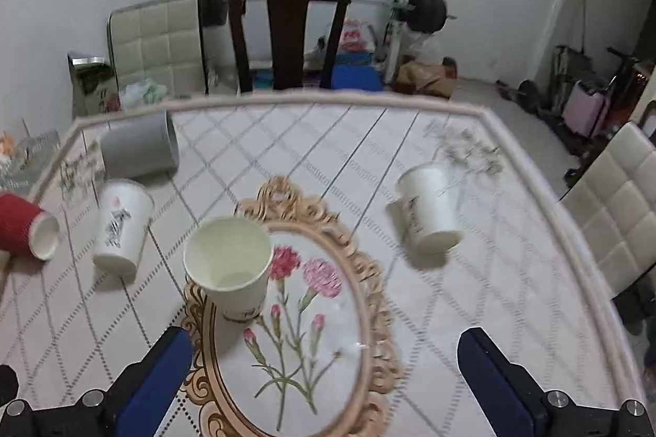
> Along whichever side is longest, how long is the wide white cup located at (429, 214), in inches? Answer in JSON.
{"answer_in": 4.2}
> Could you tell me how far apart the diamond-patterned cloth located at (70, 324) and the white paper cup located at (125, 205) really are, in inches? Answer in JSON.
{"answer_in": 6.2}
> If I'm looking through this camera, how far away is the wide white cup located at (429, 214), in inches? Answer in JSON.
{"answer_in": 13.6}
